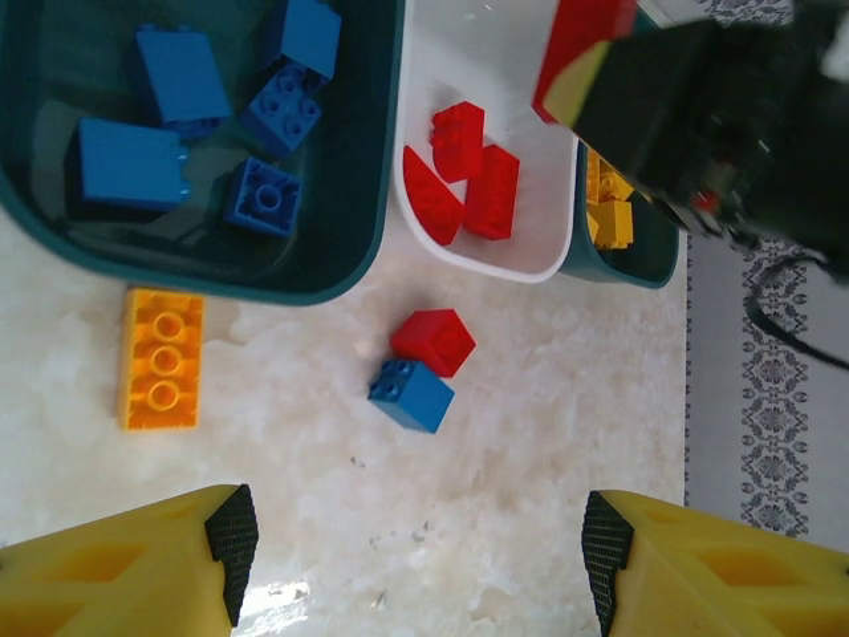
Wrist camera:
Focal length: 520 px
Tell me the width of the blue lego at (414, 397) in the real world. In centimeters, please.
5.0 cm
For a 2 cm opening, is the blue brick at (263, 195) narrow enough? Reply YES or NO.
NO
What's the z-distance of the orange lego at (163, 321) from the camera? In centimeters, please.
24.1 cm
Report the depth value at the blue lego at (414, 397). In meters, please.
0.323 m
